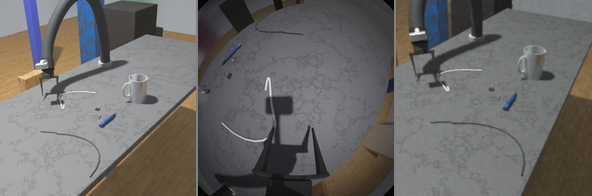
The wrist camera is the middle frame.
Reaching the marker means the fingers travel 24.7 cm to the left, 17.3 cm up and 16.3 cm forward.
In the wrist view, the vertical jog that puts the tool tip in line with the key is 8.4 cm up.
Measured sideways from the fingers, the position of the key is 21.9 cm to the left.
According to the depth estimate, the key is 19.9 cm from the camera.
